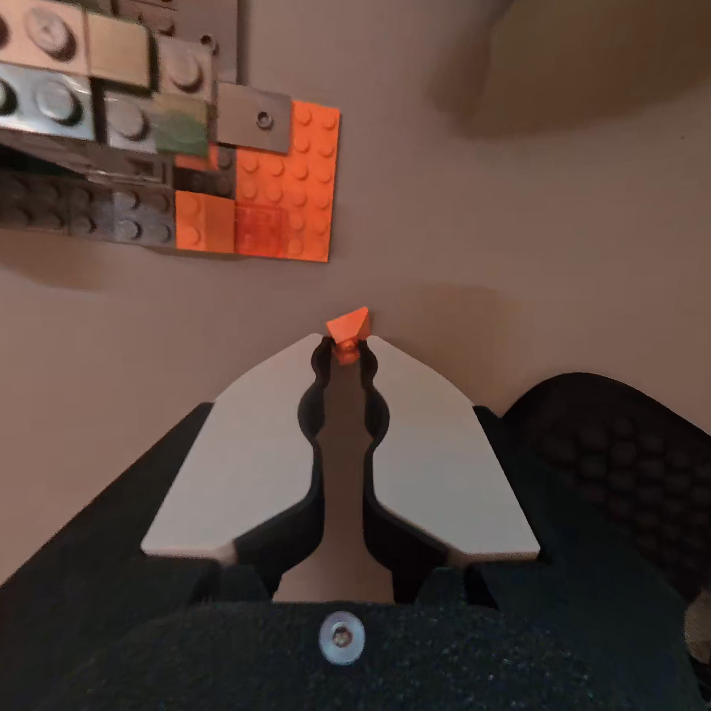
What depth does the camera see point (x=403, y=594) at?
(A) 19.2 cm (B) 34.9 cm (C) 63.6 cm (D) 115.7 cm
(A)
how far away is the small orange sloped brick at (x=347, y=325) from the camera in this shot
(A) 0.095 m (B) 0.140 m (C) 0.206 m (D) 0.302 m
(B)
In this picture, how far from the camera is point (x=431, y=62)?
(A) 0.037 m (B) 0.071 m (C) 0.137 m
(C)
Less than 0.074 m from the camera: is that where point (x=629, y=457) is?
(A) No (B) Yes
(A)
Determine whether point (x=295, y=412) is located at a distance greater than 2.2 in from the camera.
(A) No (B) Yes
(B)
